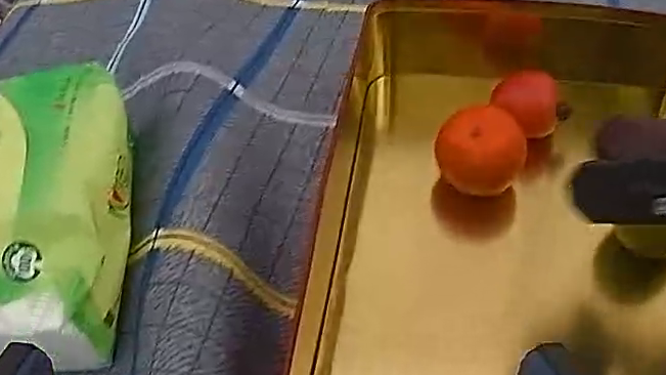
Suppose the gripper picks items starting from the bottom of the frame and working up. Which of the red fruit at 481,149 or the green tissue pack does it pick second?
the red fruit
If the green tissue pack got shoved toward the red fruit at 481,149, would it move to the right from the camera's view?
yes
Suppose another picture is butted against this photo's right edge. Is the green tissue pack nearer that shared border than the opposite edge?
no
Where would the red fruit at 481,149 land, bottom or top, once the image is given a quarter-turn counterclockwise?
top
